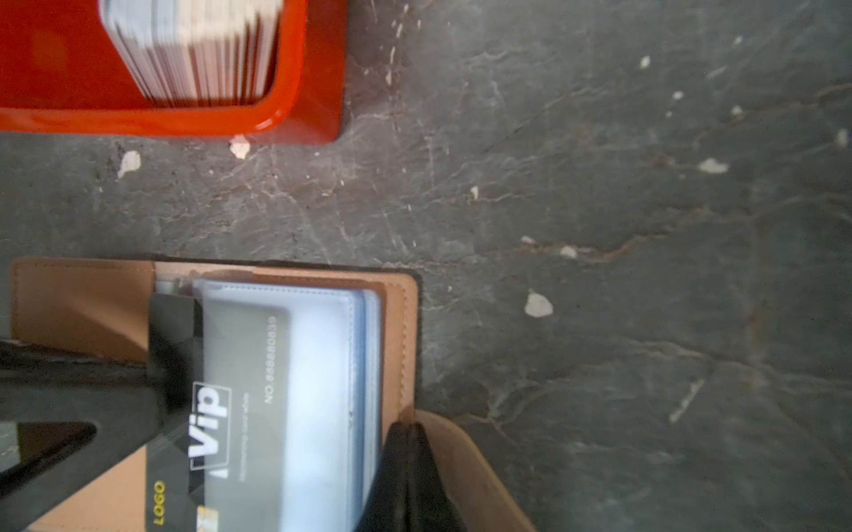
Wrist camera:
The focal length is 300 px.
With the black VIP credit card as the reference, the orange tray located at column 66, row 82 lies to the left in the picture.
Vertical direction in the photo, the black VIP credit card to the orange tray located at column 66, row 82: up.
